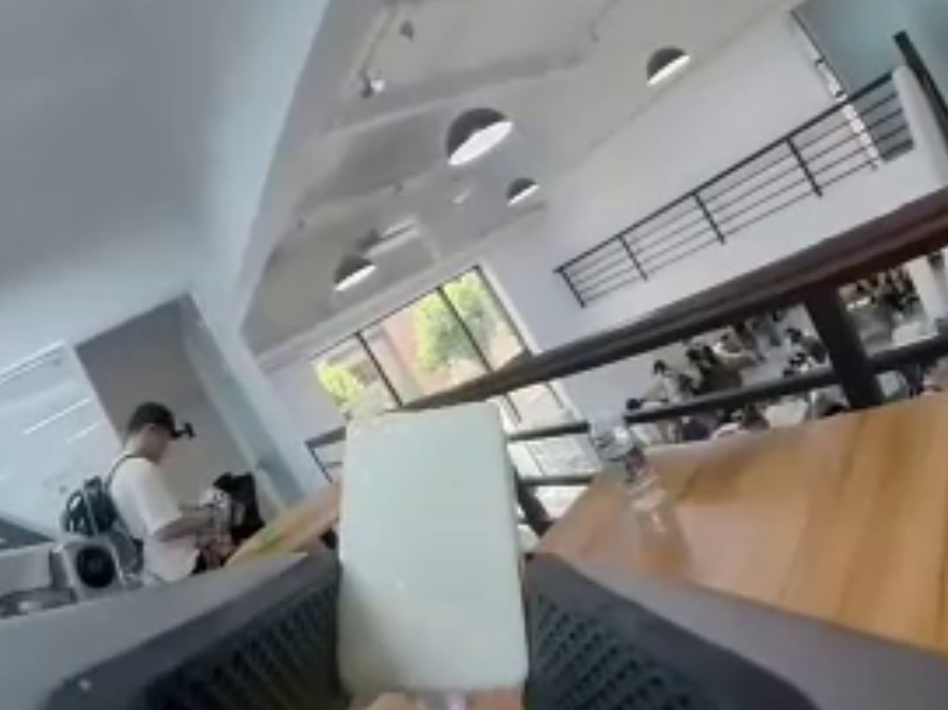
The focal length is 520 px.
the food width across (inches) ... 1.5
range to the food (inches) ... 4.0
